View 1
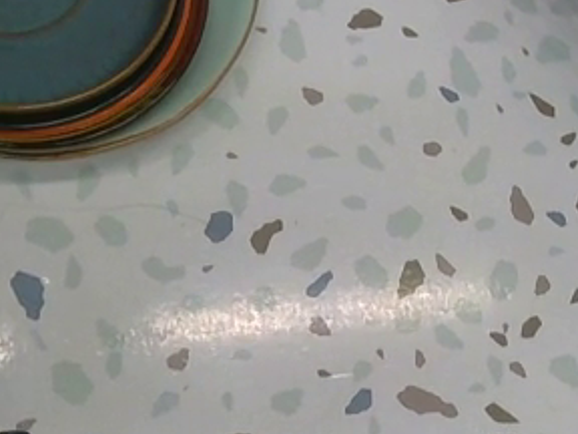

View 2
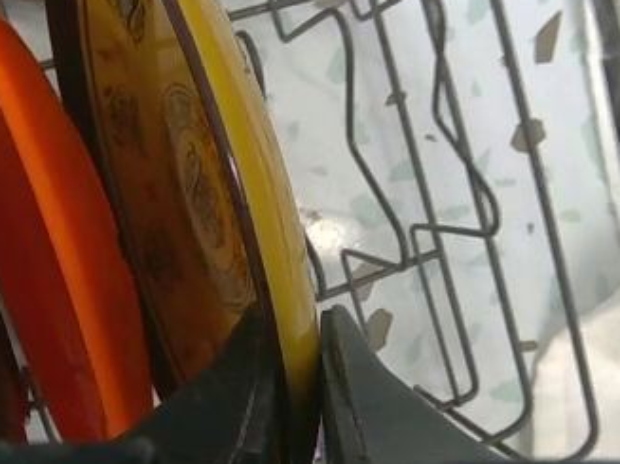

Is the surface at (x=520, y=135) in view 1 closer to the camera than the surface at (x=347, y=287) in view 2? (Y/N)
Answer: N
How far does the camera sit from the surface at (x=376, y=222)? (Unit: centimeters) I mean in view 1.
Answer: roughly 38.2 cm
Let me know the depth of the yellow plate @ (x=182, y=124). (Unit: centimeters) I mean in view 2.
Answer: roughly 15.6 cm
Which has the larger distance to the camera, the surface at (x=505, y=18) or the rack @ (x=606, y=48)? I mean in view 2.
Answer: the surface at (x=505, y=18)
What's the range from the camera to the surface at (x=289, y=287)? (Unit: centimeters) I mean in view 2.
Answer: roughly 11.2 cm
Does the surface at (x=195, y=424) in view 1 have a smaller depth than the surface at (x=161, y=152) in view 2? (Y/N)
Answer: N
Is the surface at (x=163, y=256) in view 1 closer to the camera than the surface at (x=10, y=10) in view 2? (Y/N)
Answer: N
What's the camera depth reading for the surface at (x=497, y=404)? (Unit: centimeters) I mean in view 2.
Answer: roughly 34.0 cm
